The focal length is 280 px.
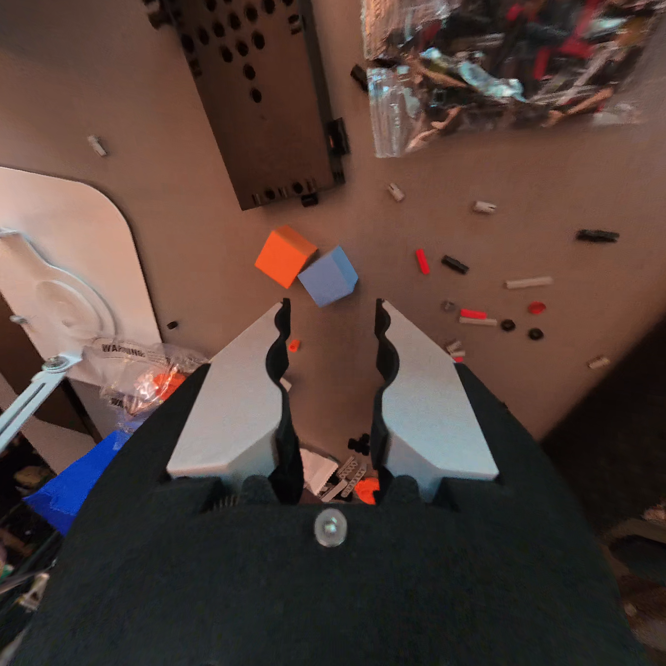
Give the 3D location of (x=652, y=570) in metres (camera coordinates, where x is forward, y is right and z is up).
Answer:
(0.446, 0.510, -0.380)

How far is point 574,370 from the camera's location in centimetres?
19.2

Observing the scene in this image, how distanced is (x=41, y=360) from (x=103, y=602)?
428 mm

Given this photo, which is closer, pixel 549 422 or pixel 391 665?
pixel 391 665

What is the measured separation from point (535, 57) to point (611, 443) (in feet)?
0.76

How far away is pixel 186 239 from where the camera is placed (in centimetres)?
20.3

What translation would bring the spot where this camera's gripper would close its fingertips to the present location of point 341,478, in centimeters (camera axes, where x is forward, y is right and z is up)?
(17.4, 1.0, -18.5)

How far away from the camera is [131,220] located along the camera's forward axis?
20.4cm

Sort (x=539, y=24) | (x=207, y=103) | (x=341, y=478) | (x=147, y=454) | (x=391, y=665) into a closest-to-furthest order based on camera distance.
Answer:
1. (x=391, y=665)
2. (x=147, y=454)
3. (x=539, y=24)
4. (x=207, y=103)
5. (x=341, y=478)

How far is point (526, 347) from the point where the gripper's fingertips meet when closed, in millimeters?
141

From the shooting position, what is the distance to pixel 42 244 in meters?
0.23

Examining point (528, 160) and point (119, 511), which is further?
point (528, 160)

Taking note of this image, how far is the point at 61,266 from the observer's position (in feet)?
0.78

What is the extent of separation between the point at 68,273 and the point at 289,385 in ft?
0.69

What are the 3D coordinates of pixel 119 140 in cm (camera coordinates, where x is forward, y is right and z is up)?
(17.5, -13.4, 12.1)

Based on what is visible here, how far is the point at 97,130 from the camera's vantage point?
0.573ft

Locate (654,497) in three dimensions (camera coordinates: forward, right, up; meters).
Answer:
(0.213, 0.245, -0.126)

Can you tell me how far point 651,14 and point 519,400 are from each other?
205 millimetres

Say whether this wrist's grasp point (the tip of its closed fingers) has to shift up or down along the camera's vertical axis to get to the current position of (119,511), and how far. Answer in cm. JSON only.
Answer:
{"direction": "down", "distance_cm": 5.1}

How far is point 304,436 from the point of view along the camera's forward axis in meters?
0.30

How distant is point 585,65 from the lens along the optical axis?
110 millimetres

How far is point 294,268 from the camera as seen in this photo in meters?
0.17

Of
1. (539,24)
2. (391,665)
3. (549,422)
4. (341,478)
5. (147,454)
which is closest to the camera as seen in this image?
(391,665)

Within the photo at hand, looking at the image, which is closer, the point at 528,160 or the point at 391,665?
the point at 391,665

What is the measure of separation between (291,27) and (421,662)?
18.6 centimetres

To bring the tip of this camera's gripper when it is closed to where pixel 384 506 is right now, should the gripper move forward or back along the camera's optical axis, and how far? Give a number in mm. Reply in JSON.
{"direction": "back", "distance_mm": 100}

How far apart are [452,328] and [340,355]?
8.8 cm
